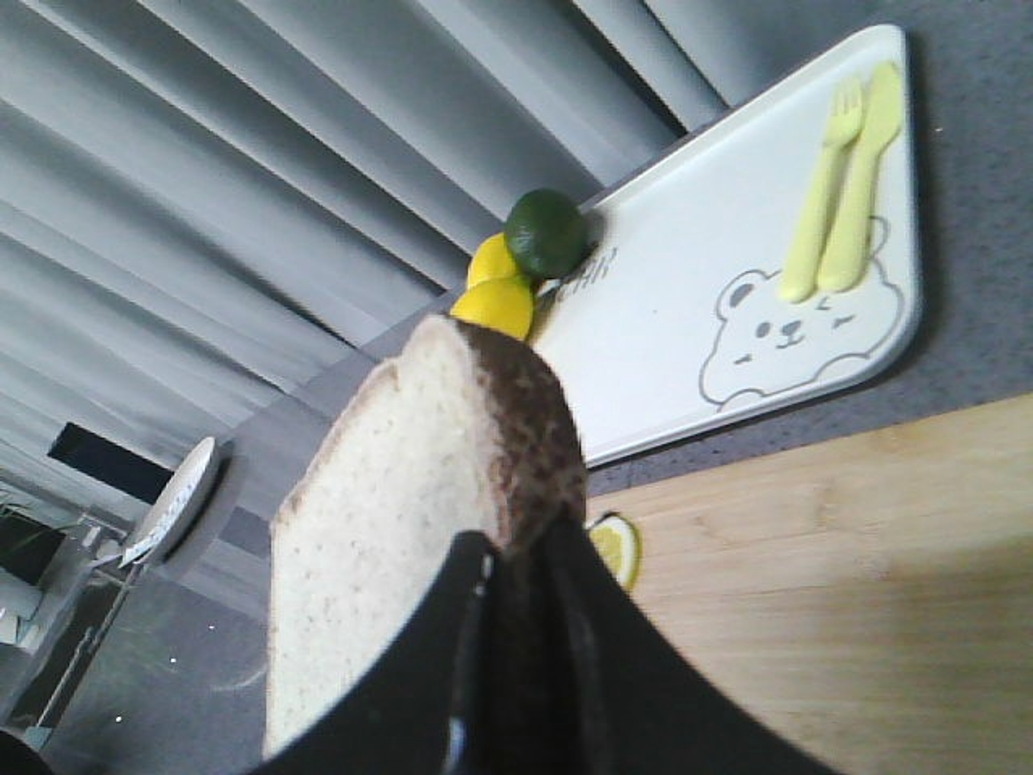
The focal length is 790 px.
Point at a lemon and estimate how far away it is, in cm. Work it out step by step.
Pixel: (501, 302)
Edges: (468, 290), (532, 311)
Size in the image = √((532 − 468)² + (311 − 290)²) = 67 px
Actual size ≈ 5.3 cm
Depth = focal length × actual size / size in the image = 790 × 5.3 / 67 = 62.5 cm
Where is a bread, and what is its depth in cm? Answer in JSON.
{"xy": [454, 439], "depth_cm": 14.1}
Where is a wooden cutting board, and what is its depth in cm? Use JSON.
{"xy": [844, 580], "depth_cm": 28.7}
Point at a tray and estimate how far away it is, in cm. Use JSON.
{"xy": [665, 339], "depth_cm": 48.6}
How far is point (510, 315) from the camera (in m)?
0.613
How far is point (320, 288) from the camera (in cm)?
94.6
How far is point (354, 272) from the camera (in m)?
0.898
